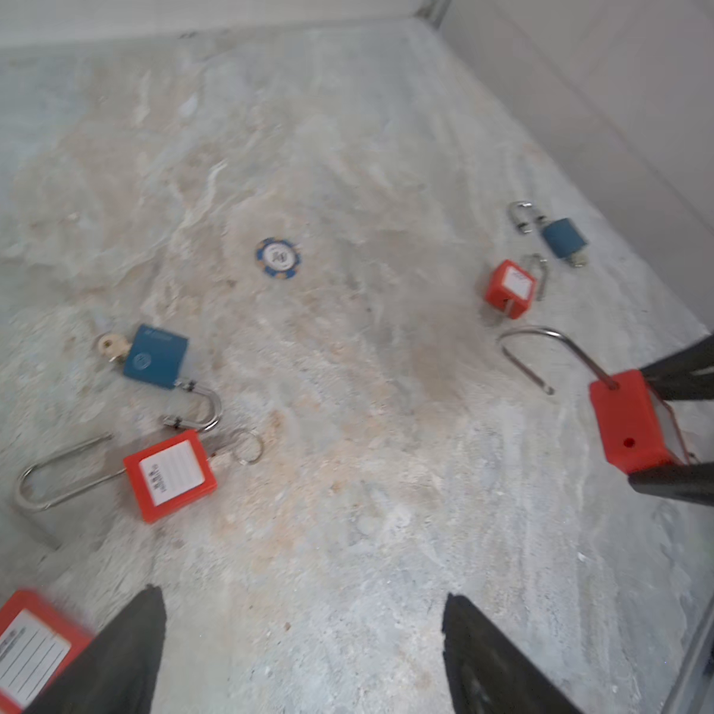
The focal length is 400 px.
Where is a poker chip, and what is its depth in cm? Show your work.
Pixel: (275, 259)
Endpoints: (255, 255), (301, 261)
Apparent span = √((301 − 255)² + (261 − 255)²) = 46 px
Actual span ≈ 4.0 cm
Depth = focal length × actual span / apparent span = 400 × 4.0 / 46 = 34.8 cm
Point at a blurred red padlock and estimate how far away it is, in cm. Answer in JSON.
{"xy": [19, 654], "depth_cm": 19.0}
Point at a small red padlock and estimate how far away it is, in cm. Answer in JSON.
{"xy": [510, 287], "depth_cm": 39.3}
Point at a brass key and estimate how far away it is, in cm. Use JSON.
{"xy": [108, 345], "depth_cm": 27.6}
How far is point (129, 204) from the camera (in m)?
0.331
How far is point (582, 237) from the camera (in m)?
0.477
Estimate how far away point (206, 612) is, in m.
0.235
